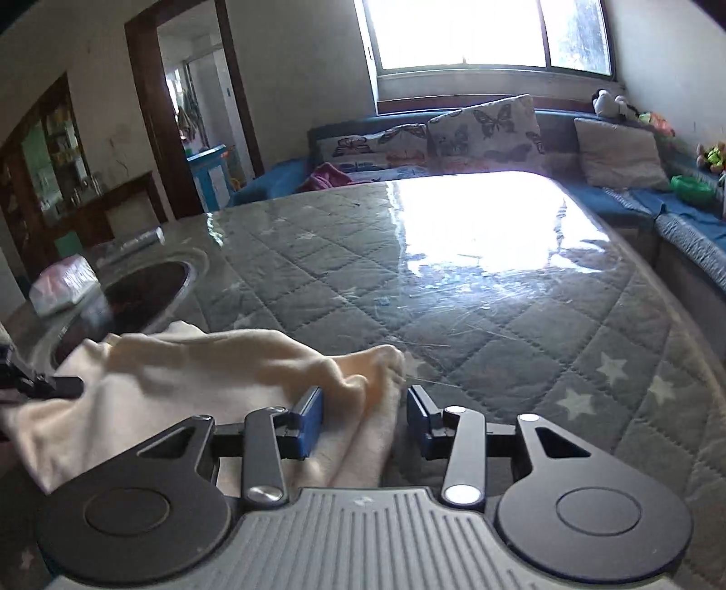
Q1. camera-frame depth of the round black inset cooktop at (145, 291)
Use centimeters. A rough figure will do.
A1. 38 centimeters.

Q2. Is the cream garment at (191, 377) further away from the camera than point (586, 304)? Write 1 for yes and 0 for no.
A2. 0

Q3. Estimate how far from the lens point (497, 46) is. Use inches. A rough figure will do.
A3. 70 inches.

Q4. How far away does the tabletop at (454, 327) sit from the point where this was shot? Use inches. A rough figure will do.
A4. 8 inches.

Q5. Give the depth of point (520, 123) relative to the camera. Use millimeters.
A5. 1404 millimeters.

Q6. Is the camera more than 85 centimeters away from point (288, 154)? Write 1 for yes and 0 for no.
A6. 1

